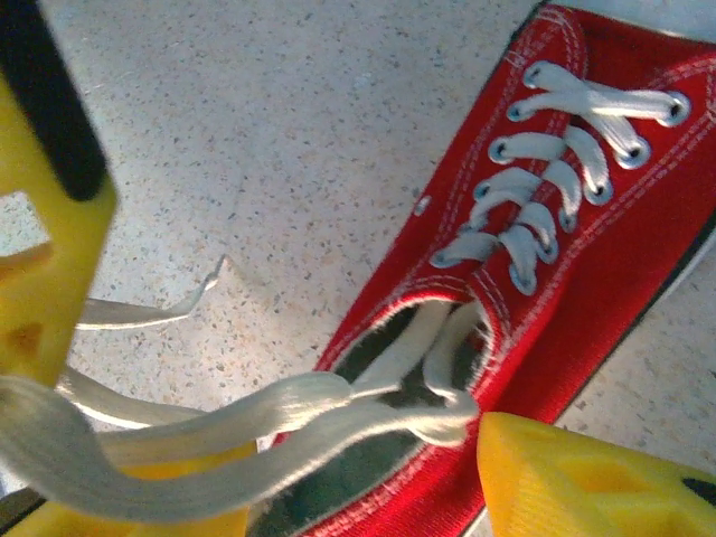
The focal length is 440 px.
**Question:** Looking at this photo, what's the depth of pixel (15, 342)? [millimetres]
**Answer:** Around 57 millimetres.

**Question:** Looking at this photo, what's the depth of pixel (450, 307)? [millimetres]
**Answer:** Around 118 millimetres.

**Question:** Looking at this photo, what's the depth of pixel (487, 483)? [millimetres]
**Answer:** Around 87 millimetres.

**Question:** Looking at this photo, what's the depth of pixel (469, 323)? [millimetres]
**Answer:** Around 114 millimetres.

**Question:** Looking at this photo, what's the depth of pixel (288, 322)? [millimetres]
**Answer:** Around 197 millimetres.

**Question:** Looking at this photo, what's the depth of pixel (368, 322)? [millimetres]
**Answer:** Around 116 millimetres.

